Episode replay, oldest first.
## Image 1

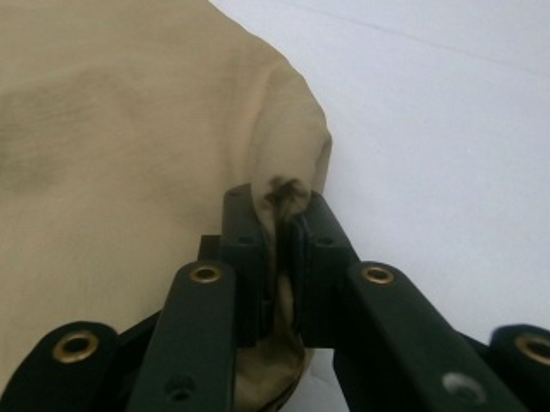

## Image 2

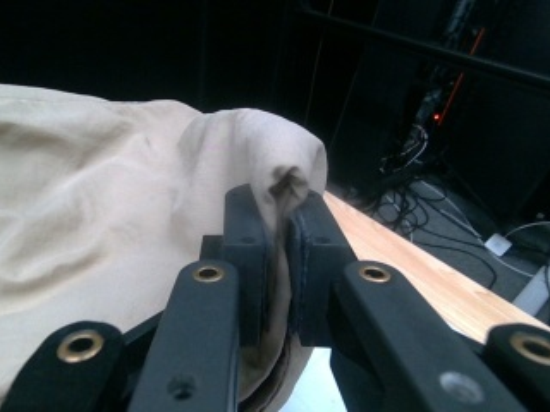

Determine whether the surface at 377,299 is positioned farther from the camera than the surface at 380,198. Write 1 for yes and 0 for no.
0
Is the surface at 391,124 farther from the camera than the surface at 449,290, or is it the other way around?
the surface at 391,124
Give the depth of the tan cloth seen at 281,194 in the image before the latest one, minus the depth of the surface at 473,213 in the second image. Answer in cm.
-160 cm
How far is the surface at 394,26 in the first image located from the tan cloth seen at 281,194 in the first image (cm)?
17 cm
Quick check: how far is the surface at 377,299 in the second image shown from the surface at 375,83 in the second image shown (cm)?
133 cm
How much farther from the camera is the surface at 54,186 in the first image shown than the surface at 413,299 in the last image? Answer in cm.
5 cm
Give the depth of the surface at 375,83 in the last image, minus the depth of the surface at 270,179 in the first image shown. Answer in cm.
119 cm
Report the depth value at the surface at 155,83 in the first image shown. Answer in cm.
15 cm
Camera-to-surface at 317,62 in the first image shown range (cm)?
19 cm
